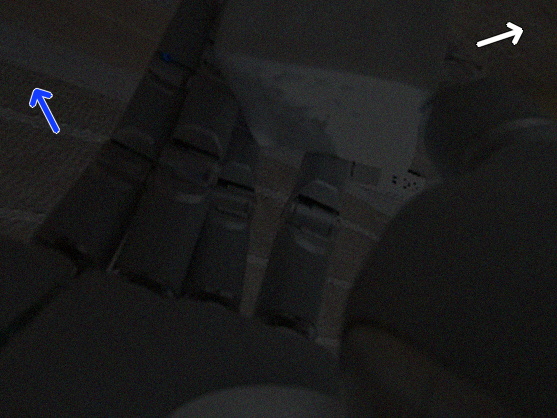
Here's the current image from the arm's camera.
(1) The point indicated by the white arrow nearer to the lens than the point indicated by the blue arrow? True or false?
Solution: True
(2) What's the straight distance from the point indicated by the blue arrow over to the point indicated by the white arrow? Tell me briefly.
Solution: 18.6 inches
